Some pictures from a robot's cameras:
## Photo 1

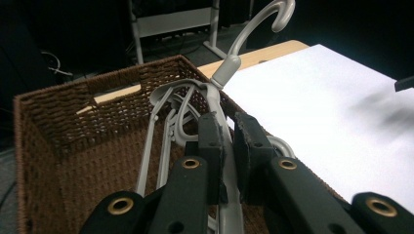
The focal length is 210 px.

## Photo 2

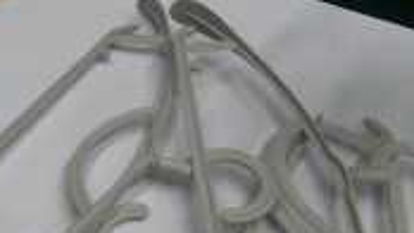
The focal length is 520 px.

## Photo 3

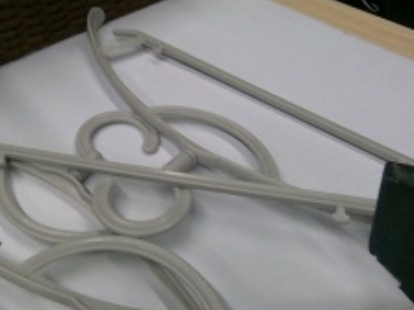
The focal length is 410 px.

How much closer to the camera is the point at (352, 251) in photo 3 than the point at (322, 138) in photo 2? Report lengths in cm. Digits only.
13.4
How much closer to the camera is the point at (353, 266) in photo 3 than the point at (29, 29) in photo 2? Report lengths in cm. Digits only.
22.5
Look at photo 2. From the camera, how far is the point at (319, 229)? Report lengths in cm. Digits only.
33.6
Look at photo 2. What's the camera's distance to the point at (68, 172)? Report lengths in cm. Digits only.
34.5
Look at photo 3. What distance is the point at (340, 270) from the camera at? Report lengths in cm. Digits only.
26.1
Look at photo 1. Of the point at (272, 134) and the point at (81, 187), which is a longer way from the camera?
point at (272, 134)
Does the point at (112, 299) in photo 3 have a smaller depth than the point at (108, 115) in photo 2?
yes
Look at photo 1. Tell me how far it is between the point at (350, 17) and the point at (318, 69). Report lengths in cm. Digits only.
47.7
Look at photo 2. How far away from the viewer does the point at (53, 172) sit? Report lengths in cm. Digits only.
34.6
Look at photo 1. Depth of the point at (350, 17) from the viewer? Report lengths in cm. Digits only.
90.5
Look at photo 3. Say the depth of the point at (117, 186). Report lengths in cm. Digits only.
28.8
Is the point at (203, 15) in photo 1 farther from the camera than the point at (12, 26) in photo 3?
yes
